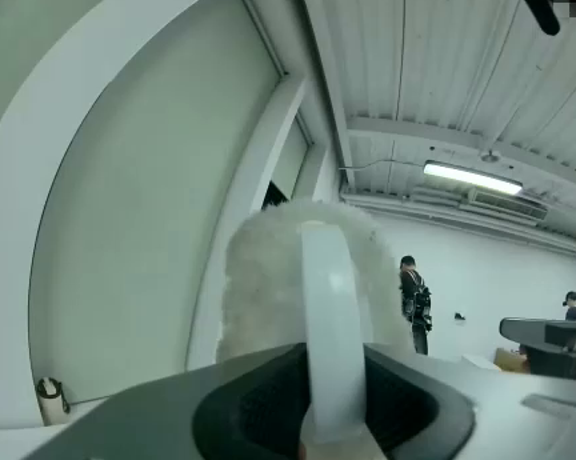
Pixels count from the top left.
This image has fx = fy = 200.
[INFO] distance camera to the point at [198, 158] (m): 0.99
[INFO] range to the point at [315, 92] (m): 1.59
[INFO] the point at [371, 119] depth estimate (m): 1.90
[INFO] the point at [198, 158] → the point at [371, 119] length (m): 1.80
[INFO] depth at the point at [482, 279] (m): 2.25
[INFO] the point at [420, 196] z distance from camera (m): 2.62
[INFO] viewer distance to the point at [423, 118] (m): 1.62
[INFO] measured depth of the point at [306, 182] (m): 2.07
